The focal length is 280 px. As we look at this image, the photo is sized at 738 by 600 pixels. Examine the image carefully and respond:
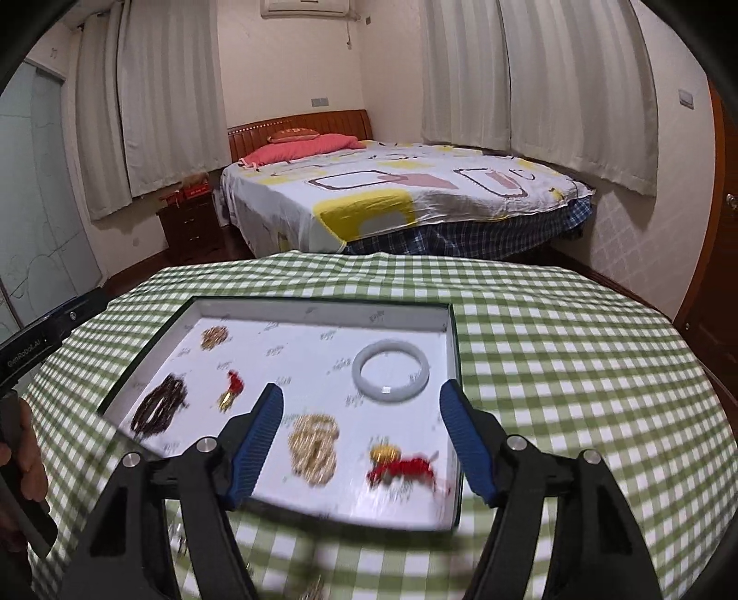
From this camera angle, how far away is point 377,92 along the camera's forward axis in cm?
203.1

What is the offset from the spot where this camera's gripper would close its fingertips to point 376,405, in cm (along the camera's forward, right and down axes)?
(9.3, 1.3, 3.6)

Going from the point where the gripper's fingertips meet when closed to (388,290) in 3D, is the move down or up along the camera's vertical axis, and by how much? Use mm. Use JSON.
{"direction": "up", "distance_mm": 69}

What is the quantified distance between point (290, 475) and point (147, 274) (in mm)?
2376

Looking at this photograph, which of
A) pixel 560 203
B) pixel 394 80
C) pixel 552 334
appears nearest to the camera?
pixel 552 334

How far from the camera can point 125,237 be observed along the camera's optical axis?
174.0cm

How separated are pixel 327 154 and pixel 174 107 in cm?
138.2

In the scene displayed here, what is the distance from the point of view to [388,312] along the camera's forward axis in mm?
286

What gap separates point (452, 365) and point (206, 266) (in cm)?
55.1

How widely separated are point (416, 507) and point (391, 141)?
2.715m

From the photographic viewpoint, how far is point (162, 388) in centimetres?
23.4

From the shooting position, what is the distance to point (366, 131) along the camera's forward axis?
2.371 meters

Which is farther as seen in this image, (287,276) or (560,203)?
(560,203)

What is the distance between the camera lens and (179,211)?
5.427ft

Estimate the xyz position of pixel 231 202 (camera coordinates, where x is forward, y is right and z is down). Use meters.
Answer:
(1.566, -0.813, -0.729)

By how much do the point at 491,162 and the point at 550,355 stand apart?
1.173 metres

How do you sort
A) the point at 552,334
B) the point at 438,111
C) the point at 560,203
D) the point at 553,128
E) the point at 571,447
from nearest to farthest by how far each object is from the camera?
the point at 571,447
the point at 552,334
the point at 560,203
the point at 553,128
the point at 438,111

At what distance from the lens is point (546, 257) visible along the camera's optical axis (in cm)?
135.9

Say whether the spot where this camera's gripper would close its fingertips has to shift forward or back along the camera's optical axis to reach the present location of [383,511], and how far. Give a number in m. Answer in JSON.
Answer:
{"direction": "forward", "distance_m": 0.023}

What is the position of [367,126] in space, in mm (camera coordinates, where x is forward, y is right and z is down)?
(2354, 80, -1891)

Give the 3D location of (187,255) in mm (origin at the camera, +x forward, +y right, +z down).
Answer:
(1854, -1320, -472)

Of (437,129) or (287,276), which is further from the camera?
(437,129)

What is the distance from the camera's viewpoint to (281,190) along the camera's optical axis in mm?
649

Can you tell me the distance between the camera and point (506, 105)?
1122 millimetres

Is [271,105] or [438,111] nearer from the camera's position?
[438,111]

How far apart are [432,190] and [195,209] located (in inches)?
72.87

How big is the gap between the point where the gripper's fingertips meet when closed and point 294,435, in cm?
9.5
